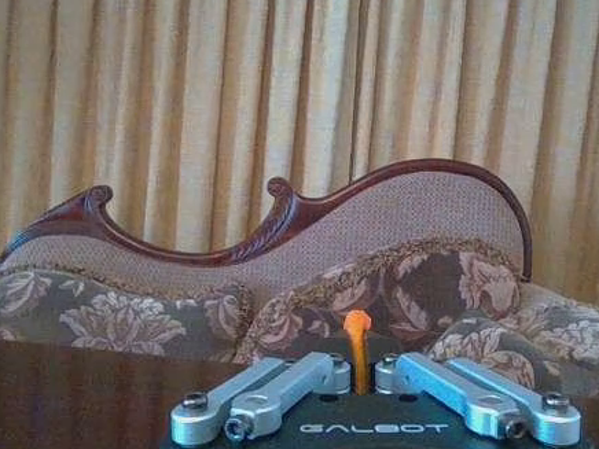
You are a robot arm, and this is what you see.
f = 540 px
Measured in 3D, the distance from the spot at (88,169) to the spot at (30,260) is 0.72 m.
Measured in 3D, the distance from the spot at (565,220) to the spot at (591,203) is 0.13 m.
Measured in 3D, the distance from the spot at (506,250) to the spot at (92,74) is 1.73 m.
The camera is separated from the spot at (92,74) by 2.22 m.
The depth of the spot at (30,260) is 1.63 m.
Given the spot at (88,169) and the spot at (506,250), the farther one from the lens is the spot at (88,169).
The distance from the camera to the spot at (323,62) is 2.12 m.
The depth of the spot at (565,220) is 2.17 m.
